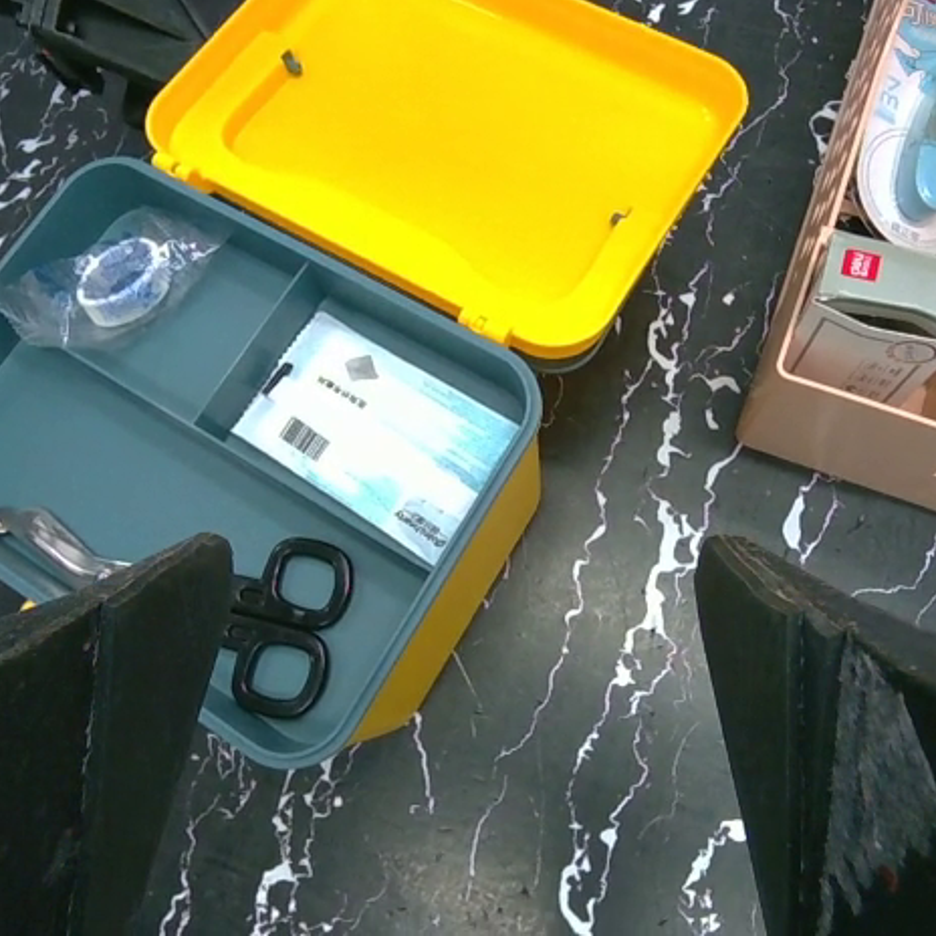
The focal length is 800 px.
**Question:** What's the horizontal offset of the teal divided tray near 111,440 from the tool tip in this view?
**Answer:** 142 millimetres left

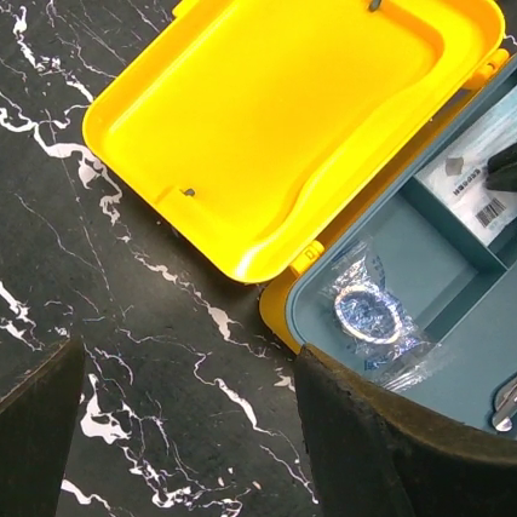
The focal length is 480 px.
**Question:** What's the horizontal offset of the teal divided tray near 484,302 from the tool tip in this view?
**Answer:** 172 millimetres right

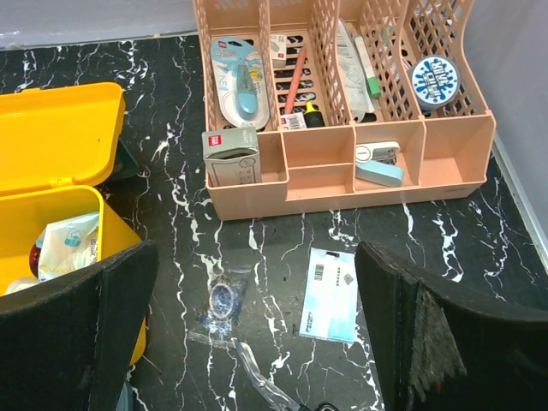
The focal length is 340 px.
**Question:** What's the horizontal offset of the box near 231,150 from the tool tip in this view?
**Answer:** 30 millimetres left

